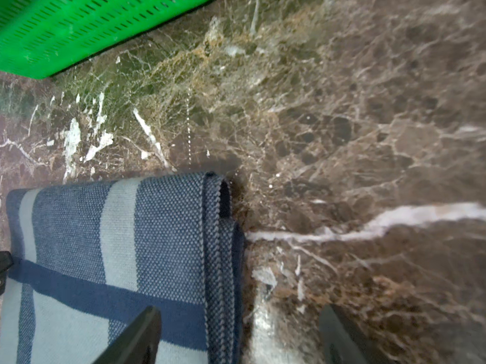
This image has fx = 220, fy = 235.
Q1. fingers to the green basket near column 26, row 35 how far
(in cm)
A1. My estimate: 25.6 cm.

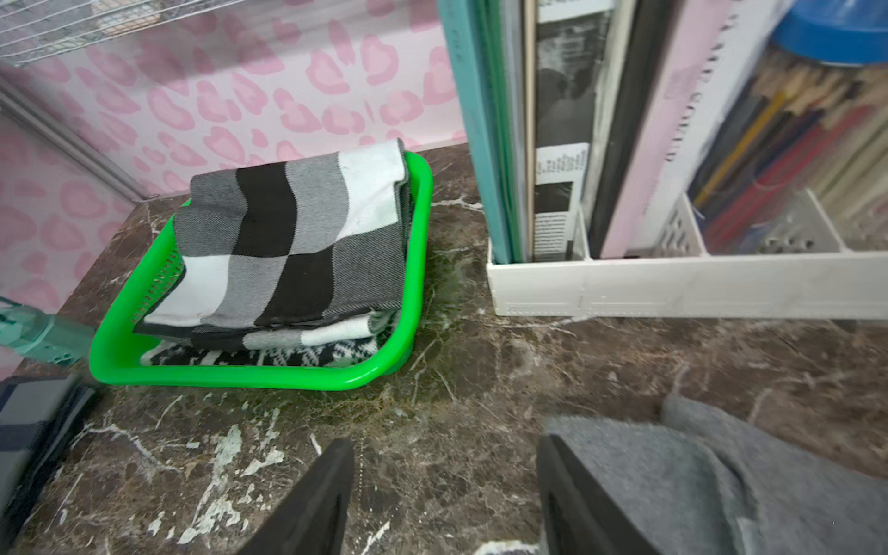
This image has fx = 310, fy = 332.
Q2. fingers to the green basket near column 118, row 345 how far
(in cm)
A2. My estimate: 43.1 cm.

